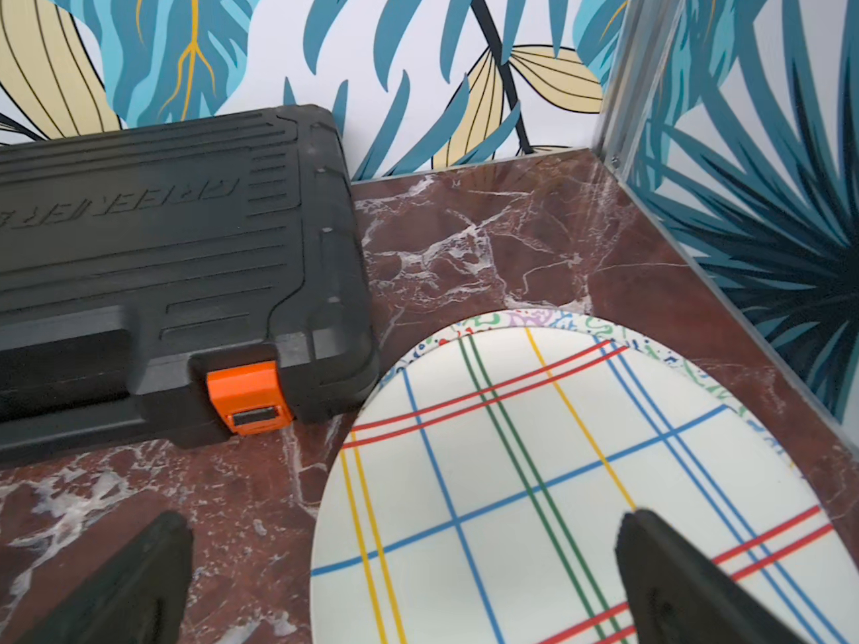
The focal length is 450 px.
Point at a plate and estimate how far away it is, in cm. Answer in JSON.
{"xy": [540, 423], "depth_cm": 27.6}
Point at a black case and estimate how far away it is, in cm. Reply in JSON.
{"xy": [14, 322], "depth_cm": 25.3}
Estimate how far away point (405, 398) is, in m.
0.284
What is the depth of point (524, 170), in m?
0.464
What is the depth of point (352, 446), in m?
0.261
